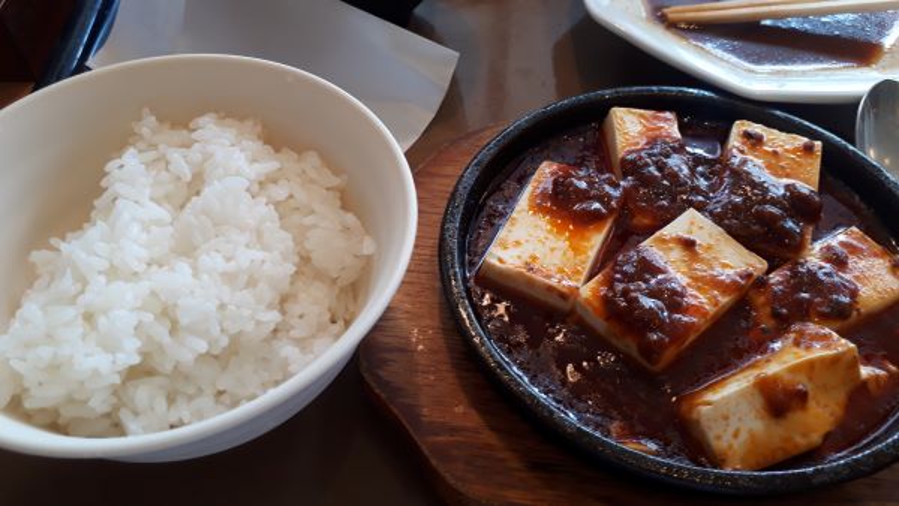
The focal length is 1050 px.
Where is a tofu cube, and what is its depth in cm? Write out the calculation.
Pixel: (669, 289)
Edges: (595, 331), (742, 246)
Size in the image = √((742 - 595)² + (331 - 246)²) = 170 px
Real size ≈ 4.8 cm
Distance = focal length · real size / size in the image = 1050 · 4.8 / 170 = 29.6 cm
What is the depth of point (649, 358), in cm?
28.6
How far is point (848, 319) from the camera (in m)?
0.30
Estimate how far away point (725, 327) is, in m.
0.30
